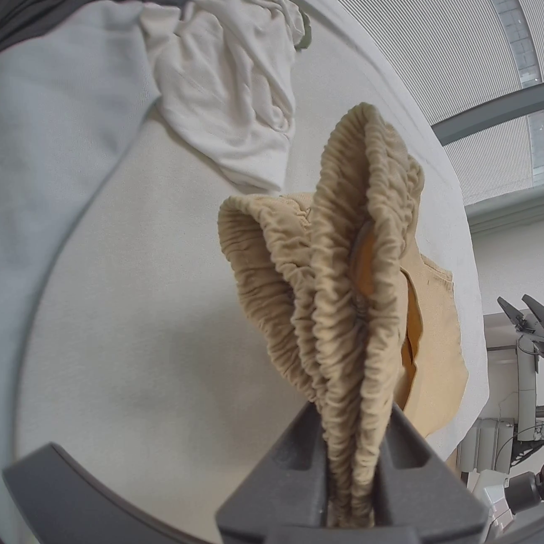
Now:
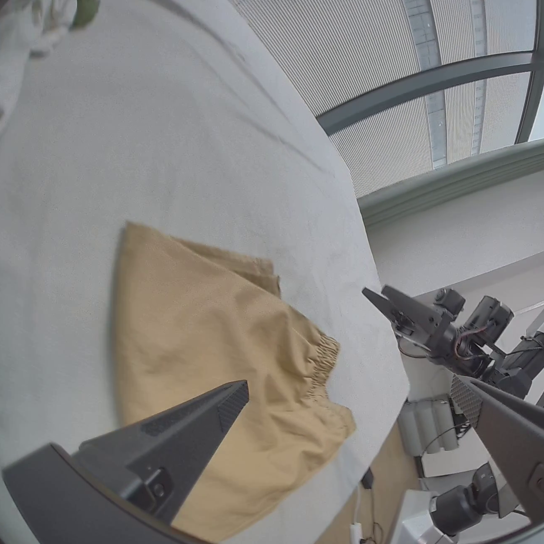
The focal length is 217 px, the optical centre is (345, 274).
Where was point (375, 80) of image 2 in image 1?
[485, 96]
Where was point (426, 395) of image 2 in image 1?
[493, 415]
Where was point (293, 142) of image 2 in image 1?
[429, 160]
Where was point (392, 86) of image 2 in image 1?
[502, 102]
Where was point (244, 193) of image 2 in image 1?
[419, 208]
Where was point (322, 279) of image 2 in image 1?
[454, 280]
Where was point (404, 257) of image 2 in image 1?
[499, 271]
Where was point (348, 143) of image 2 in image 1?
[457, 154]
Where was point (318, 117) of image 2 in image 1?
[431, 128]
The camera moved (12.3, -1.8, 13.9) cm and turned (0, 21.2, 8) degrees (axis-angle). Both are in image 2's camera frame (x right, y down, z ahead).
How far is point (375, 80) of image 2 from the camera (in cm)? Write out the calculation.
Match in image 1: (485, 96)
Lens distortion: too large to triangulate
Estimated depth ≈ 99.5 cm
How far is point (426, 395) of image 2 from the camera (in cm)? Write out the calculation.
Match in image 1: (493, 415)
Lens distortion: too large to triangulate
Estimated depth ≈ 216.8 cm
